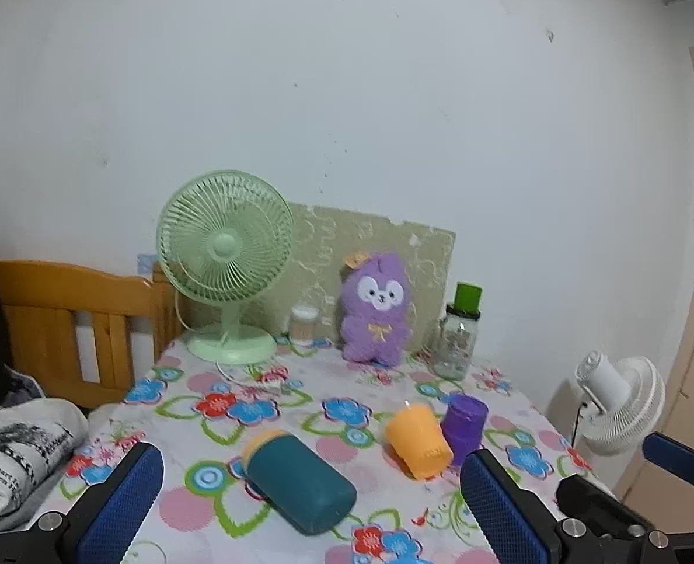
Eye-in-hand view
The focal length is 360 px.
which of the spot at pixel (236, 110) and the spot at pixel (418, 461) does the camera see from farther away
The spot at pixel (236, 110).
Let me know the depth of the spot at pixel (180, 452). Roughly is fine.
34 cm.
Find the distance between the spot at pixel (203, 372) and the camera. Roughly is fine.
54 cm.
